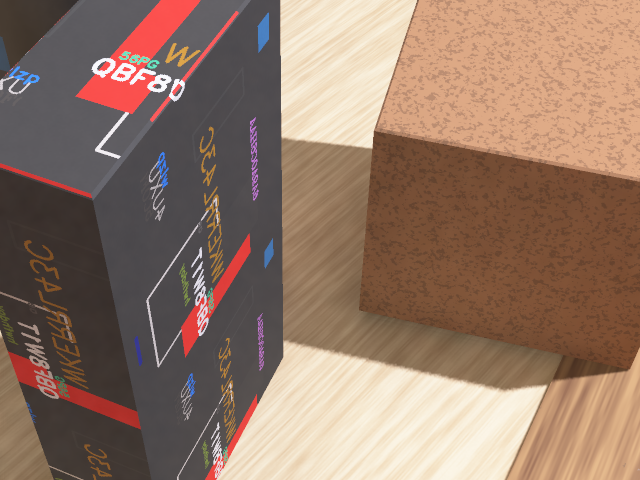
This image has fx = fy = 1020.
A string stretched from point (62, 144) to point (273, 138) would measure 92 mm.
Comparing point (377, 73) with point (62, 144), the object at greater depth is point (377, 73).
Of the two, point (49, 431) and point (422, 221), the farther is point (422, 221).
From the lens, point (273, 138) is about 289 mm away.
Of point (1, 342) and point (157, 418), the one in front from the camera's view is point (157, 418).
